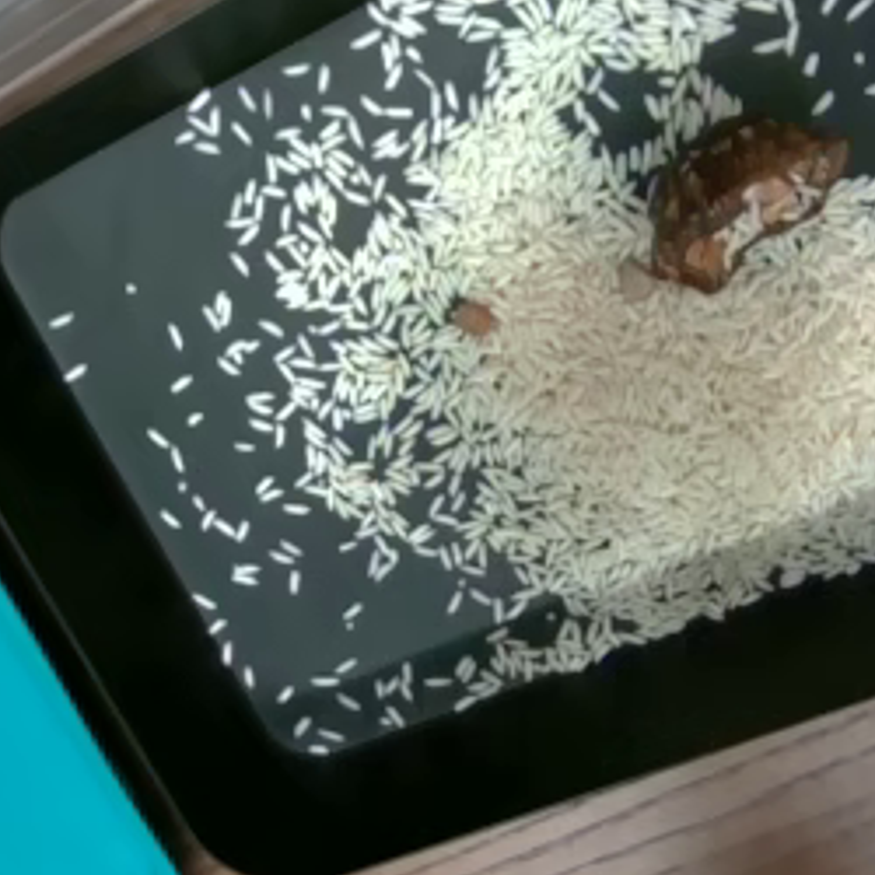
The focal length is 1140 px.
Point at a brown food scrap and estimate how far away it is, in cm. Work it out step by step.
Location: (764, 166)
Edges: (652, 259), (818, 130)
Size in pixels = √((818 - 652)² + (259 - 130)²) = 210 px
Physical size ≈ 4.0 cm
Distance from the camera = focal length · physical size / size in pixels = 1140 · 4.0 / 210 = 21.7 cm
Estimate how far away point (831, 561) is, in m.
0.272
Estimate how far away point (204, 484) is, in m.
0.288
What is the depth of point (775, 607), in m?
0.277
